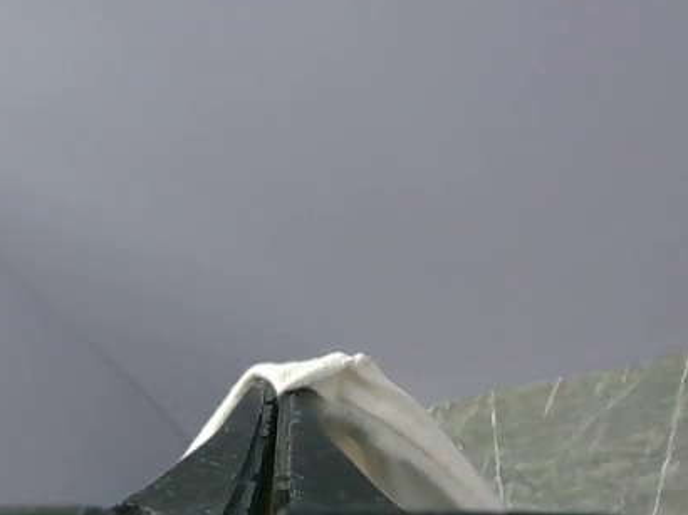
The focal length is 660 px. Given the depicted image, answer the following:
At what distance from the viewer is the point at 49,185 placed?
0.853 meters

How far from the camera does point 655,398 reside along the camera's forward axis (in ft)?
2.426

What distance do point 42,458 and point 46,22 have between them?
61.8 cm

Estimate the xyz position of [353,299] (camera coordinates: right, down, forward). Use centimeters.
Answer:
(1.1, 5.5, 84.9)

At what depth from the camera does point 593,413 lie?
0.768 meters

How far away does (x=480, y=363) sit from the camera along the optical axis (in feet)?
2.831

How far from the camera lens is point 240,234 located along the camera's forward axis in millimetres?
825

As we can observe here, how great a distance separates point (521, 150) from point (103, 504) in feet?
2.673

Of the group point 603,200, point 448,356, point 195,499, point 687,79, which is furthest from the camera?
point 448,356

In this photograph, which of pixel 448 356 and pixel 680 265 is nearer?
pixel 680 265

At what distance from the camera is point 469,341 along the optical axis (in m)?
0.844

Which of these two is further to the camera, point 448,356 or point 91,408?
point 91,408

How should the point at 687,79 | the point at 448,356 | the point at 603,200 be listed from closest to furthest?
the point at 687,79
the point at 603,200
the point at 448,356

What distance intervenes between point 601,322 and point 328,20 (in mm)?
452

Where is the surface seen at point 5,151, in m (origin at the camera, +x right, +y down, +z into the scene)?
(-0.435, -0.136, 0.833)

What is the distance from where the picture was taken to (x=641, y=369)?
0.778 m

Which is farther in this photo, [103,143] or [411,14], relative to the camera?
[103,143]

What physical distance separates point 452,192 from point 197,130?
289 mm

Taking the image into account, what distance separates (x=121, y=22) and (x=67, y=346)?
573mm

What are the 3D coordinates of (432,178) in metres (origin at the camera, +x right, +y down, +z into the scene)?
(0.091, -0.081, 0.708)

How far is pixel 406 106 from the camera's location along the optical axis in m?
0.665

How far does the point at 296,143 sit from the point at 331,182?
0.190 feet

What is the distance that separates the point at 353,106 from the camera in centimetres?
67.9
